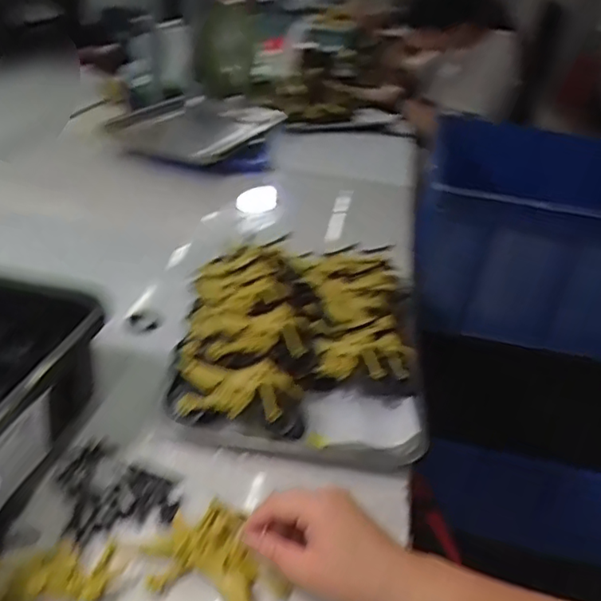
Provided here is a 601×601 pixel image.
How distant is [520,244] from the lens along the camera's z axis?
814 millimetres

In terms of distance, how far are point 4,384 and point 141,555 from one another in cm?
23.1

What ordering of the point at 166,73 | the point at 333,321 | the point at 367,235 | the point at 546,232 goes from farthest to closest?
the point at 367,235
the point at 166,73
the point at 546,232
the point at 333,321

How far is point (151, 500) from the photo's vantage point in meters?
0.479

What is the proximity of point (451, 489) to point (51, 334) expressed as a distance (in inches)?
32.12

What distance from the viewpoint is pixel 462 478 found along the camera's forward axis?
3.548 ft

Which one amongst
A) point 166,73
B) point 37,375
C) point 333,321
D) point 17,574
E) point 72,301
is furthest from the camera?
point 166,73

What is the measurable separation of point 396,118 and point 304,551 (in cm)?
147.4

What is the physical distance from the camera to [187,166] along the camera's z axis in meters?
1.192

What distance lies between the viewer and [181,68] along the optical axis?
1.428 m

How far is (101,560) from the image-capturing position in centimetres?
43.3

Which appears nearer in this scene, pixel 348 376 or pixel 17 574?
pixel 17 574

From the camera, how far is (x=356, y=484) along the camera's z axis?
0.521 meters

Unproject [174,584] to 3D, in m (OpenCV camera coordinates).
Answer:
(-0.090, 0.204, 0.418)

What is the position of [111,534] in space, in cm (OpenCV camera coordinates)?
(-14.7, 18.1, 45.2)

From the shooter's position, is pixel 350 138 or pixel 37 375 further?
pixel 350 138

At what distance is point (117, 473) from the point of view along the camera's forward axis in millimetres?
498

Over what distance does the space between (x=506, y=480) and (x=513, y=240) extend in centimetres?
48.4

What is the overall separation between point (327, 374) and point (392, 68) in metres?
1.790

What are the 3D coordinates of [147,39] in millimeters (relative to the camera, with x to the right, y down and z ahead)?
(-367, -628, 1401)

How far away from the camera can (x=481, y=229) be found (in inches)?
31.87

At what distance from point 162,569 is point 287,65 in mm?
1872

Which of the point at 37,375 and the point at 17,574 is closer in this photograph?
the point at 17,574
